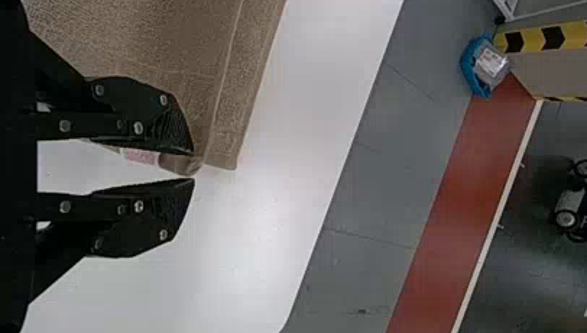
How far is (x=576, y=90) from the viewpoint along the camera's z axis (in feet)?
6.51

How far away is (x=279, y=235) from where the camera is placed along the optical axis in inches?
14.02

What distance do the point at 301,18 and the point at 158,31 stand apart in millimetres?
141

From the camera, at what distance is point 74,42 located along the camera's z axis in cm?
22.0

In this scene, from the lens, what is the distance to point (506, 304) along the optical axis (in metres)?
2.85

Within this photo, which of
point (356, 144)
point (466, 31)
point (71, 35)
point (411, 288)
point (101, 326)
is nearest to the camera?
point (71, 35)

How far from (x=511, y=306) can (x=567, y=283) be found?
1.47 metres

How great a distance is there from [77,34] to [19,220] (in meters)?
0.17

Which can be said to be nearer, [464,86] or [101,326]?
[101,326]

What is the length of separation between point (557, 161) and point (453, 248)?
1635 mm

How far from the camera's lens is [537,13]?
1682 millimetres

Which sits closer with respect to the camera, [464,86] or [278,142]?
[278,142]

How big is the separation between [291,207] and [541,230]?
3569mm

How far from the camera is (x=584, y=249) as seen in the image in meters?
3.82

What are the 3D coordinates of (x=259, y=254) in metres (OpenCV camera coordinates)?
(-0.037, 0.097, 0.348)

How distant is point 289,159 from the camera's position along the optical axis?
34.3cm

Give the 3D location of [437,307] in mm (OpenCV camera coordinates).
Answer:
(1011, 992, 2176)

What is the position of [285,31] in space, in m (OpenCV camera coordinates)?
(-0.008, -0.134, 0.311)

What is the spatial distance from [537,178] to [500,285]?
98.6 centimetres

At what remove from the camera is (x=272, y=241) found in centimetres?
35.2

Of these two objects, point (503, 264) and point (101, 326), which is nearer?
point (101, 326)

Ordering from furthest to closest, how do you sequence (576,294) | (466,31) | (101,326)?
(576,294)
(466,31)
(101,326)

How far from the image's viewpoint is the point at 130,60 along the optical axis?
0.24 m
